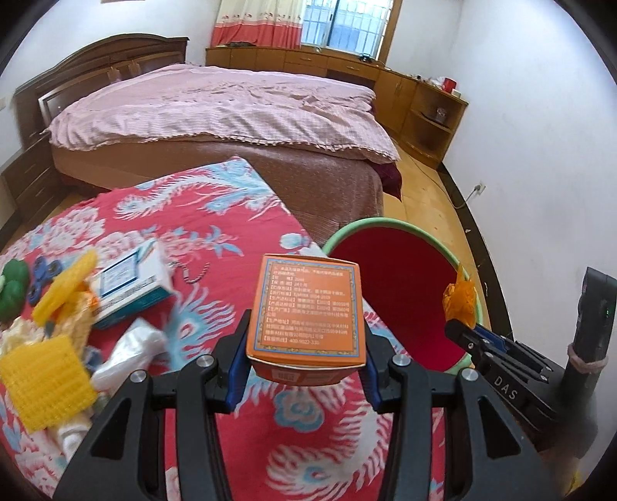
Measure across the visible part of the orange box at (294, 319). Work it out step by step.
Actual size ≈ 4.3 cm
Edge pixels: (250, 316), (364, 326)
Size in the image = √((364 - 250)² + (326 - 316)²) = 114 px
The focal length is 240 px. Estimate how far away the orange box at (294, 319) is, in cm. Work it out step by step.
Distance from the camera = focal length × actual size / size in the image = 240 × 4.3 / 114 = 9.1 cm
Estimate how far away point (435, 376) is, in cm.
6.8
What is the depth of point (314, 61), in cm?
209.6
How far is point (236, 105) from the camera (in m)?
0.71
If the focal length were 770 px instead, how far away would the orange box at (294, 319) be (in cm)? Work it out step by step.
Distance from the camera = focal length × actual size / size in the image = 770 × 4.3 / 114 = 29.0 cm
